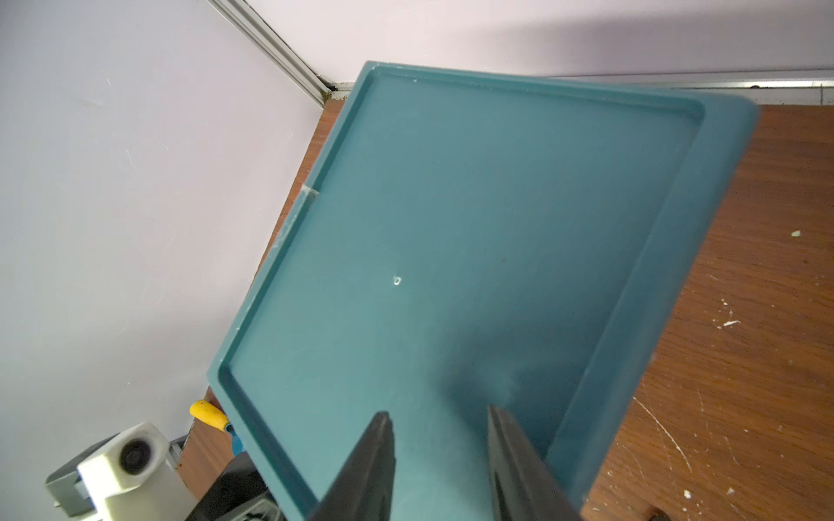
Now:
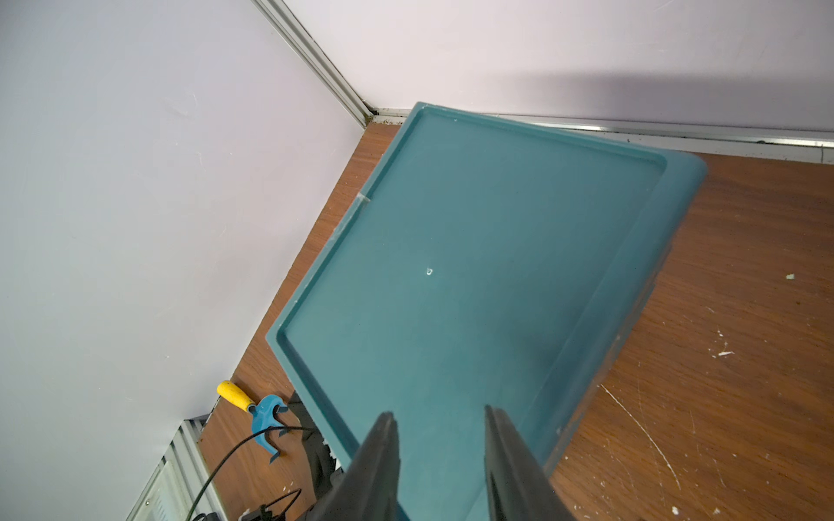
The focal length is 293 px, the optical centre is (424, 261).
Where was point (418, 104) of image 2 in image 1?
[368, 64]
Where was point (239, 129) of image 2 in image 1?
[173, 120]
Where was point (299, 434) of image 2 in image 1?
hidden
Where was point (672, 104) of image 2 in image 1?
[660, 50]
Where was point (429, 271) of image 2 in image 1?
[399, 282]
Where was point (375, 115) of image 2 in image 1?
[334, 91]
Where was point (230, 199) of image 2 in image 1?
[175, 202]
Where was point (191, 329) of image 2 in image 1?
[151, 351]
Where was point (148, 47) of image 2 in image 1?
out of view
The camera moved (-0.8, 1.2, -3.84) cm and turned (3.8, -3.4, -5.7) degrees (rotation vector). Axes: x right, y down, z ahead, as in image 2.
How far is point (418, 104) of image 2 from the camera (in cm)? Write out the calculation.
In image 1: (368, 64)
Lens distortion: small, but non-square pixels can throw off triangulation
Estimated depth: about 24.0 cm
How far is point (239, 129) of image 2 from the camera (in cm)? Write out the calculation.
In image 1: (173, 120)
Lens distortion: small, but non-square pixels can throw off triangulation
Estimated depth: about 53.1 cm
